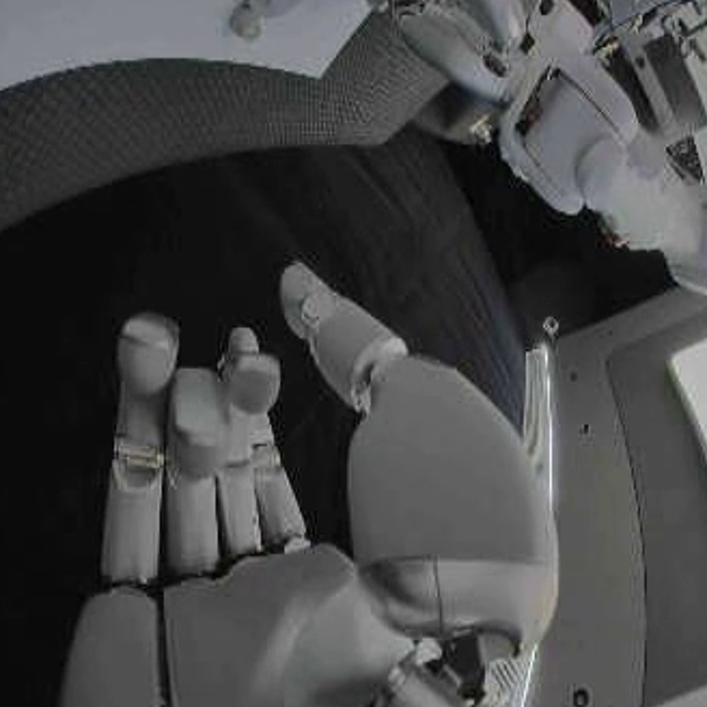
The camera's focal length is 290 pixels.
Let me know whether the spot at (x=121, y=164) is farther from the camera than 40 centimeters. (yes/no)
no
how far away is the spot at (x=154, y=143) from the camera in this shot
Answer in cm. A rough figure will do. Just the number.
21
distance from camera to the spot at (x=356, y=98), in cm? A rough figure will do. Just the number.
43
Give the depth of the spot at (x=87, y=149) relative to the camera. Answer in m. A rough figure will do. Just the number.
0.15
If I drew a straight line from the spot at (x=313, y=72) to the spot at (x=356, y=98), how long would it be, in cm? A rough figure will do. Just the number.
16
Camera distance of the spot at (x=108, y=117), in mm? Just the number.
147
